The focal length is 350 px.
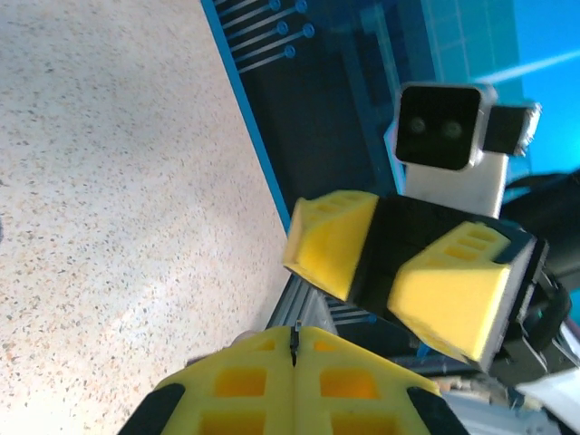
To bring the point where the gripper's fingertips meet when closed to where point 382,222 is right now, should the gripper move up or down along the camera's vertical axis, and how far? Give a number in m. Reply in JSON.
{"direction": "up", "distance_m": 0.031}

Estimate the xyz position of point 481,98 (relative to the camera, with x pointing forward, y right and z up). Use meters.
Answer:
(0.161, 0.088, 0.055)

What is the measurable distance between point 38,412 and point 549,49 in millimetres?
677

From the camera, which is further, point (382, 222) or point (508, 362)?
point (508, 362)

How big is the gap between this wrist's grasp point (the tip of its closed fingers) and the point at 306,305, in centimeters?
56.8

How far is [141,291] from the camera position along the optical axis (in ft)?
0.995

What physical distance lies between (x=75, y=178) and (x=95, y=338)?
0.120 m

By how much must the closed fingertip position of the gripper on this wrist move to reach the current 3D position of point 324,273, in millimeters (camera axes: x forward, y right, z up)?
(67, 15, 9)

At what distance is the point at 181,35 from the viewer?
447 mm

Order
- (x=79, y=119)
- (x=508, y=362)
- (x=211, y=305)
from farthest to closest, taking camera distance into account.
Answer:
1. (x=211, y=305)
2. (x=79, y=119)
3. (x=508, y=362)

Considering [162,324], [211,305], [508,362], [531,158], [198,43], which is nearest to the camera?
[508,362]

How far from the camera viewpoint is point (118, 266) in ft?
0.938

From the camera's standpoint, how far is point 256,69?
0.596 metres

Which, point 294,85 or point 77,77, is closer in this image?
point 77,77

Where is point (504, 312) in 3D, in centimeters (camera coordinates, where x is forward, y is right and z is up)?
(12.7, 7.8, -3.5)

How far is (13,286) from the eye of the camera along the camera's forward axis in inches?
8.37

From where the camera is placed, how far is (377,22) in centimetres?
52.4

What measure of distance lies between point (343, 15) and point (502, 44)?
0.231 m

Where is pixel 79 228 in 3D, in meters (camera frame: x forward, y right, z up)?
(0.261, -0.157, -0.009)

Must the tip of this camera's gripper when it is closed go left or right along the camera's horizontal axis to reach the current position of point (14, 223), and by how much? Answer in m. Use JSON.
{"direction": "left", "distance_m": 0.176}

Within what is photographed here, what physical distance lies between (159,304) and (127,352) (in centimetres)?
5.2

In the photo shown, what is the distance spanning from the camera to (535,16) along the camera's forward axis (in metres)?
0.473

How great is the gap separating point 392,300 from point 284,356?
0.052m

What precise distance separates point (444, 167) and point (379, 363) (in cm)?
13.6

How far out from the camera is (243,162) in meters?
0.533

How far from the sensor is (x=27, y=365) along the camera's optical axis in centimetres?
21.1

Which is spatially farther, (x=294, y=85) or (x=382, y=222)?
(x=294, y=85)
